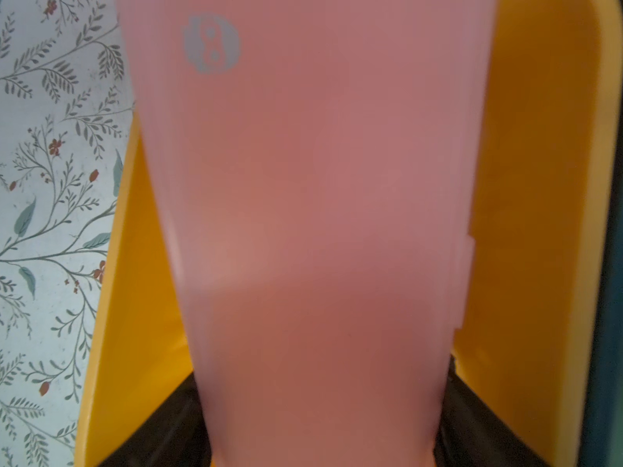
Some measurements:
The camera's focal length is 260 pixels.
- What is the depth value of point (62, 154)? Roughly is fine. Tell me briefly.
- Depth: 214 millimetres.
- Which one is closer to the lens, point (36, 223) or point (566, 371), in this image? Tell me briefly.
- Looks like point (566, 371).
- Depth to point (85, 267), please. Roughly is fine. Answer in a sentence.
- That's 202 millimetres.
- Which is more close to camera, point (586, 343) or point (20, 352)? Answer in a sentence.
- Point (586, 343) is the nearer one.
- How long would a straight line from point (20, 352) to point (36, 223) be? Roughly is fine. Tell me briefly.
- ~94 millimetres
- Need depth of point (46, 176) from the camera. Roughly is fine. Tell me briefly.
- Maybe 217 millimetres.
